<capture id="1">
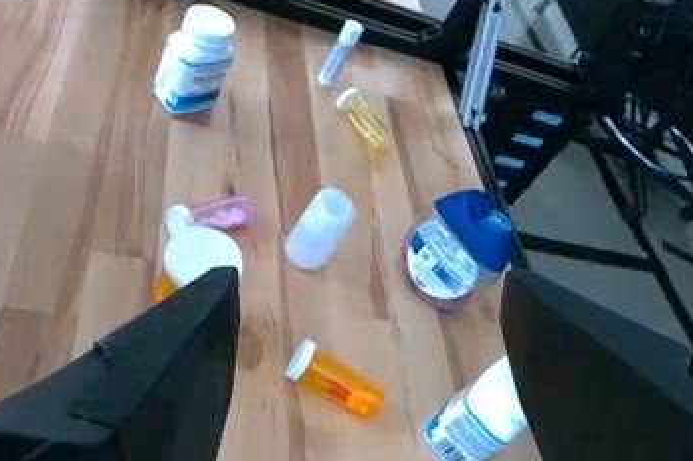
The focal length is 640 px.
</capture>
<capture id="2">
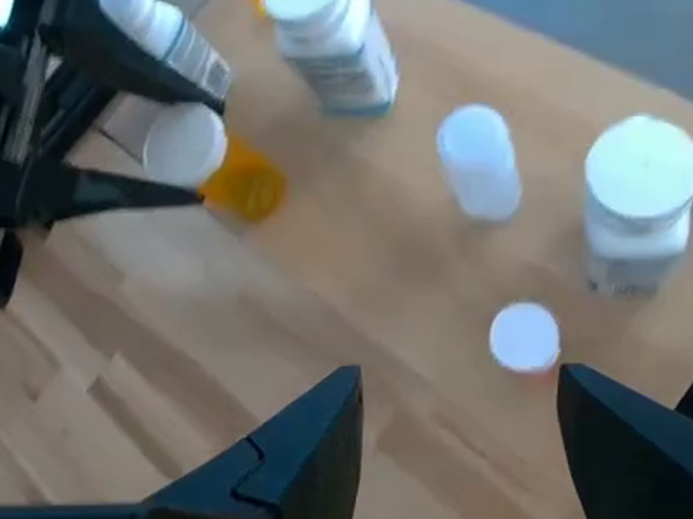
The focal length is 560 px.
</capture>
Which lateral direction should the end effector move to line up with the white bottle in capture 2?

right

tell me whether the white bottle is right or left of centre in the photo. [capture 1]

right

